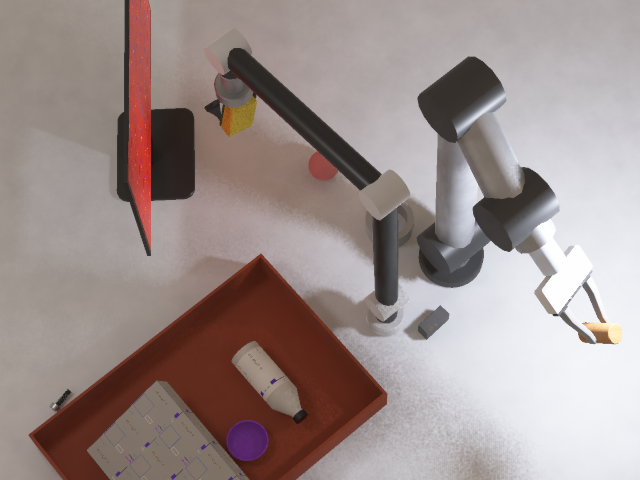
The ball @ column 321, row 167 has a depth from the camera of 10.8 feet.
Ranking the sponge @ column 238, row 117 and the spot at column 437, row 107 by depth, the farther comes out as the sponge @ column 238, row 117.
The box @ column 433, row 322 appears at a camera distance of 10.4 feet.
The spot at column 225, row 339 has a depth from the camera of 10.5 feet.
